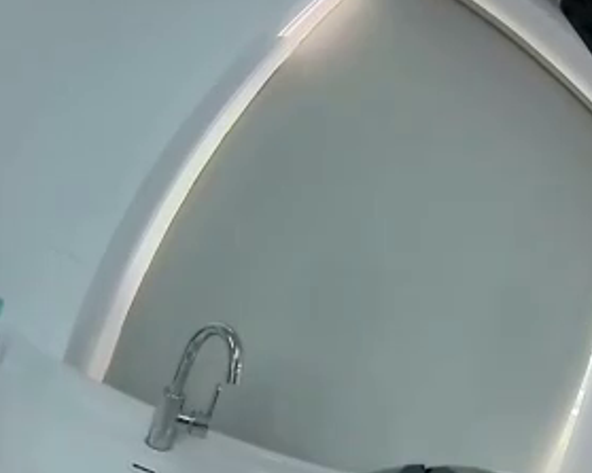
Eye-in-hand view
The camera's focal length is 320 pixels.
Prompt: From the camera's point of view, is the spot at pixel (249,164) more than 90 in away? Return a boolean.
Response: false

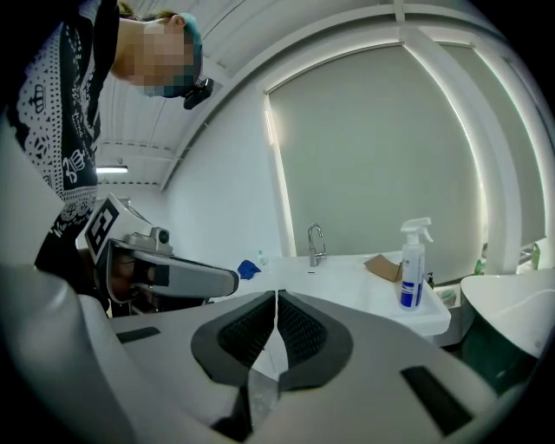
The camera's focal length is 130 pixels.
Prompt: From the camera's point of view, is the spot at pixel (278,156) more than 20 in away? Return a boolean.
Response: true

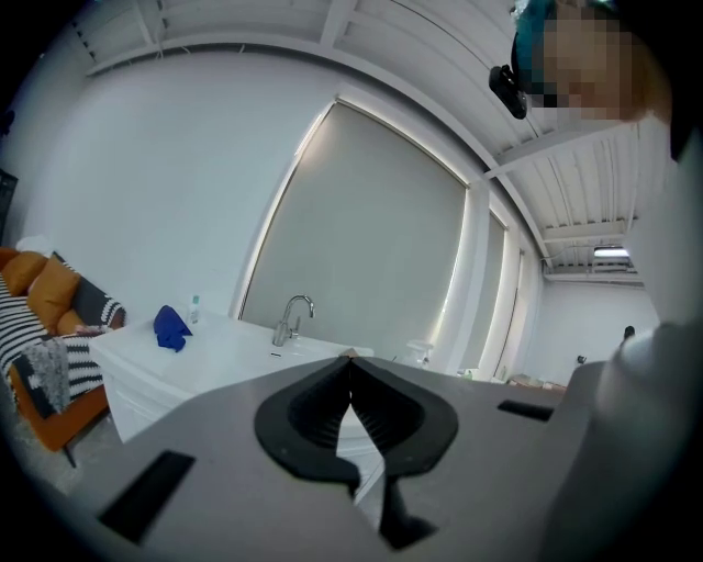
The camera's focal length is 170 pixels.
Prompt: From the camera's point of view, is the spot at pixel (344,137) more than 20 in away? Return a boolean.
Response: true

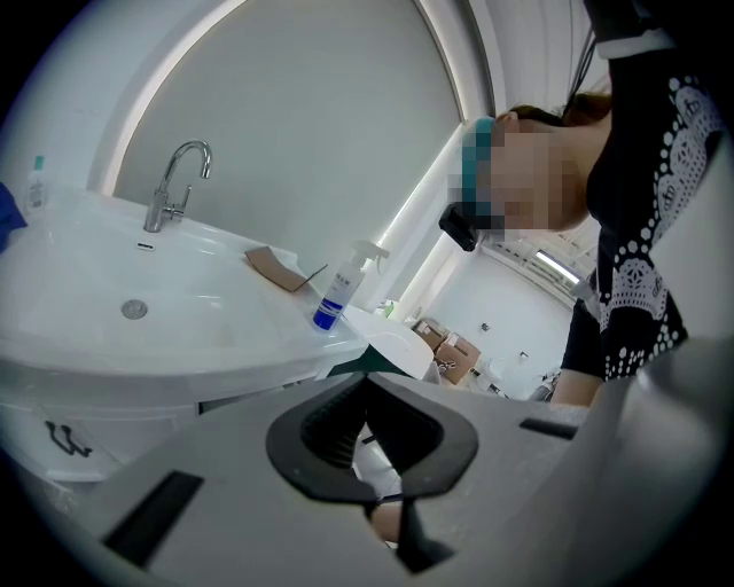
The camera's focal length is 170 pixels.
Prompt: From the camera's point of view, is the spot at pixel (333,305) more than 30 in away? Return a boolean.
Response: false

